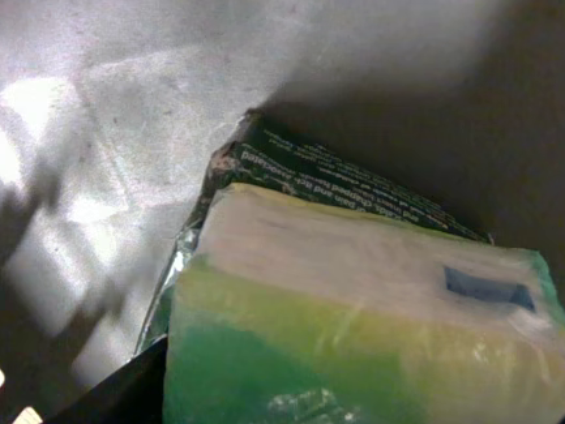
[request] For the surface at <432, 191> and the surface at <359, 277>, which is farther from the camera?
[reply] The surface at <432, 191>
[request] For the surface at <525, 384> and the surface at <202, 99>, which is farther from the camera?
[reply] The surface at <202, 99>
[request] For the surface at <171, 168> and the surface at <410, 272>, which is farther from the camera?
[reply] The surface at <171, 168>
[request] Under 5 centimeters from the camera, the surface at <115, 17>? Answer yes or no.
[reply] No
[request] How distant is the surface at <171, 168> from the surface at <525, 384>?
[reply] 7.8 centimeters
[request] What's the spatial distance between the surface at <202, 99> and the surface at <115, 17>?
[reply] 2.1 centimeters
[request] How far would I have to move to get from the surface at <359, 277> to the surface at <432, 191> in a straight line?
[reply] 4.1 centimeters
